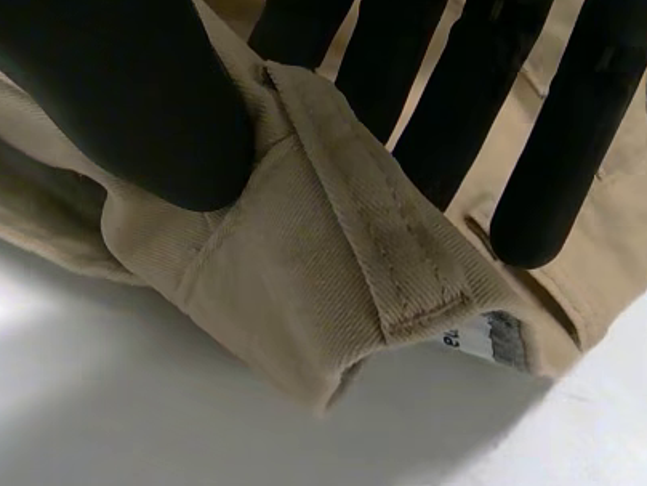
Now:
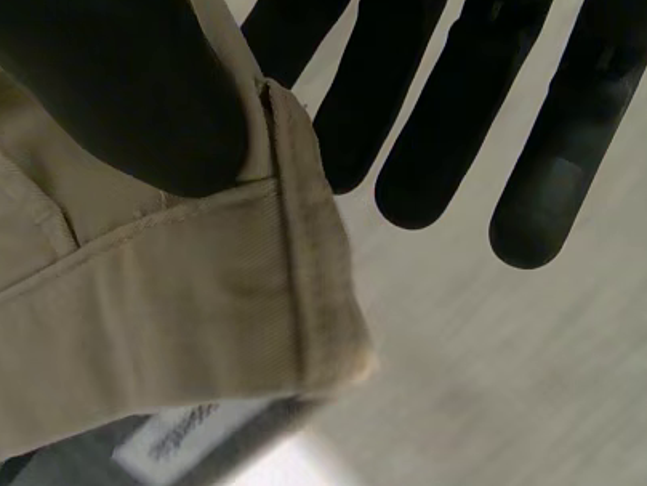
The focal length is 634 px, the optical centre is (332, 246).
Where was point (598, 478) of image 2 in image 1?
out of view
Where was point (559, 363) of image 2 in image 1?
out of view
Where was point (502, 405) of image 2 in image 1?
out of view
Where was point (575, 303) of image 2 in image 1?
out of view
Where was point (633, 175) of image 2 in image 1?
out of view
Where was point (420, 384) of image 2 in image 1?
out of view
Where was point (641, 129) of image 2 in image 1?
out of view
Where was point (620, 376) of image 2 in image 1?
out of view
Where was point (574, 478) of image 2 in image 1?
out of view
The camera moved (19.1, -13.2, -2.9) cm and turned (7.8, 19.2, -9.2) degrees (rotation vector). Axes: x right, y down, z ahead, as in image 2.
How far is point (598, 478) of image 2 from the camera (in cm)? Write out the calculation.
Match in image 1: out of view, so can't triangulate
Estimated depth ≈ 64.6 cm
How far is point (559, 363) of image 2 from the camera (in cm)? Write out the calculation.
Match in image 1: out of view, so can't triangulate
Estimated depth ≈ 63.9 cm
